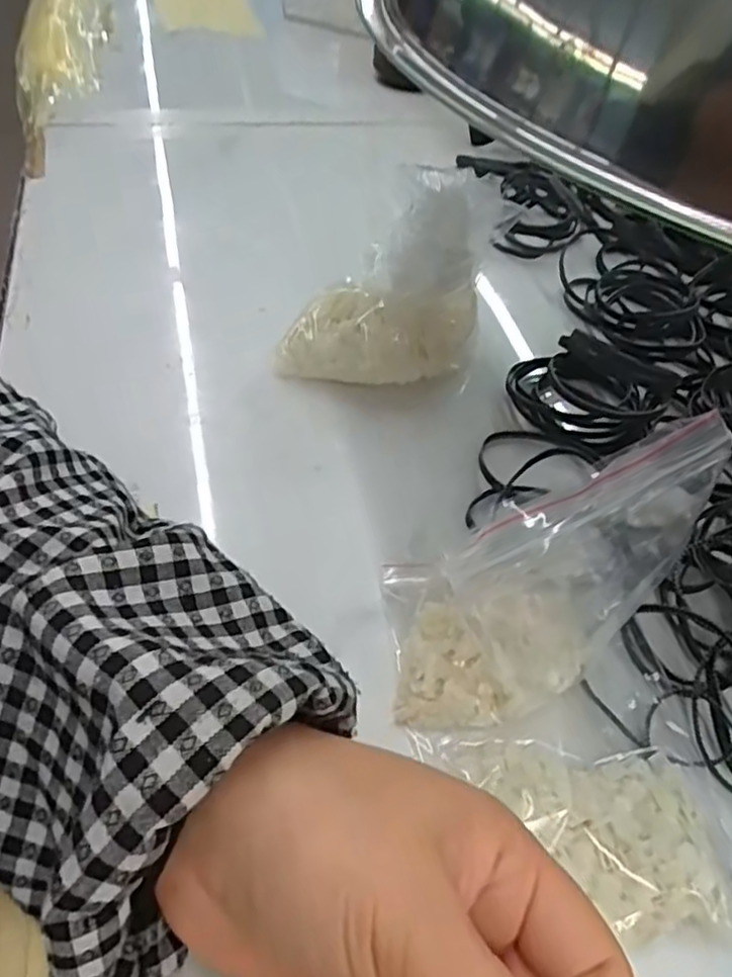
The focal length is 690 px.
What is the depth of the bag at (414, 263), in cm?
33.4
